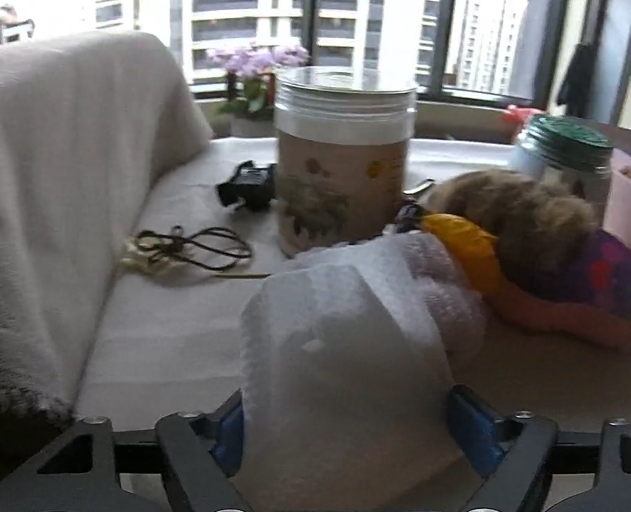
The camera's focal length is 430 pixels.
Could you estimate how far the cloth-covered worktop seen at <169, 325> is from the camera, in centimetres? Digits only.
20.6
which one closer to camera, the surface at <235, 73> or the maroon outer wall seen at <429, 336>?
Not visible.
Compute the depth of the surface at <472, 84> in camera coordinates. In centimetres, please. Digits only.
227.6
